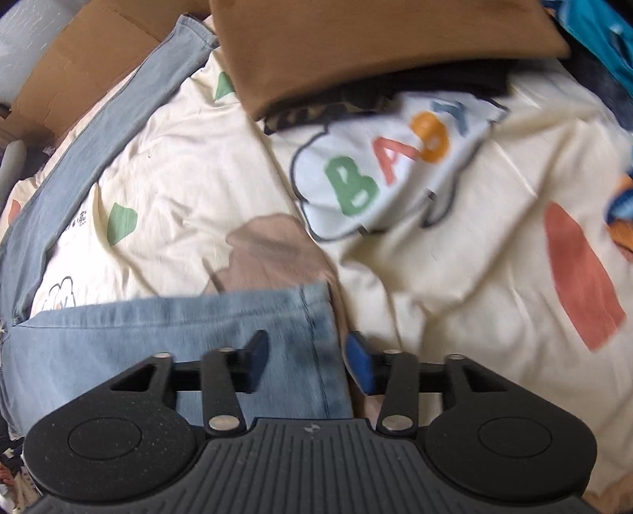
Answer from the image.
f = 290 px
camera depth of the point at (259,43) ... 6.8 in
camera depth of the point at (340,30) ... 6.1 in
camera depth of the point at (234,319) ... 7.0 in
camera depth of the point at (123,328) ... 9.2 in
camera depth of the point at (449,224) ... 6.7 in
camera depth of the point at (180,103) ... 11.7 in
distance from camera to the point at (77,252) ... 12.5 in
